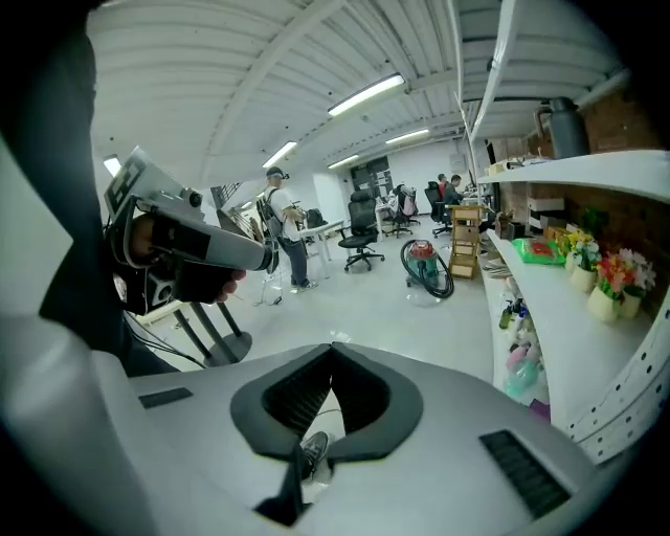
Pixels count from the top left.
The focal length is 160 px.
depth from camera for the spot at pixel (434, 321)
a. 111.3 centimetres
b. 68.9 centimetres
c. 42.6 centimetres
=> a
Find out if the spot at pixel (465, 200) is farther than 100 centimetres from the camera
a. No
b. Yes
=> b
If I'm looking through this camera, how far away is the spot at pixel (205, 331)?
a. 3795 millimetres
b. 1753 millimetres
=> b
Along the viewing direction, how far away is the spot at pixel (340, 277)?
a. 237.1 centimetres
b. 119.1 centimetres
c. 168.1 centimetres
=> a
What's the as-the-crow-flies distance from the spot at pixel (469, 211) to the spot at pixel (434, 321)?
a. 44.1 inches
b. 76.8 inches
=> a
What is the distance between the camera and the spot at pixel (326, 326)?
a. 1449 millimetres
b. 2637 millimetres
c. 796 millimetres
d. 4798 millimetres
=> a
